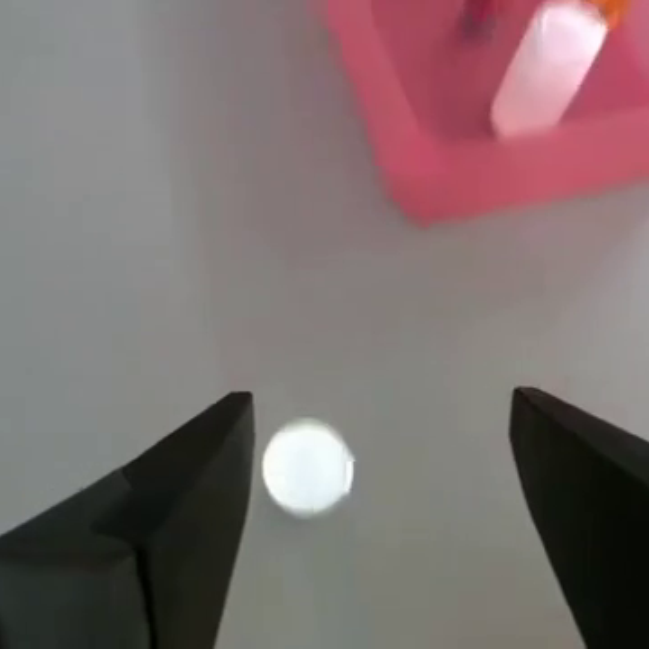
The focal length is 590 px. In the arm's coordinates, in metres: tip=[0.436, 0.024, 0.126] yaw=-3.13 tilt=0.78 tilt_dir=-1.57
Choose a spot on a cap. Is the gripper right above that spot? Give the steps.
Cap: at (305, 464)
Where the gripper would land: (361, 503)
Error right in the image ≈ -0.019 m
Error up in the image ≈ 0.003 m
Image right, in the arm's axes = (cos(yaw), sin(yaw)) = (cos(-3.13), sin(-3.13)) = (-1.000, -0.012)
Image up, in the arm's axes = (-sin(yaw), cos(yaw)) = (0.012, -1.000)
Move = error right × image right + error up × image up = -0.019 × (-1.000, -0.012) + 0.003 × (0.012, -1.000) = (0.019, -0.003) m
New position = tip + move = (0.436, 0.024) + (0.019, -0.003) = (0.455, 0.021) m
Length of the move = √(0.019² + (-0.003)²) = 0.019 m
Lined up (within 0.02 m)? 0.019 < 0.02, so yes
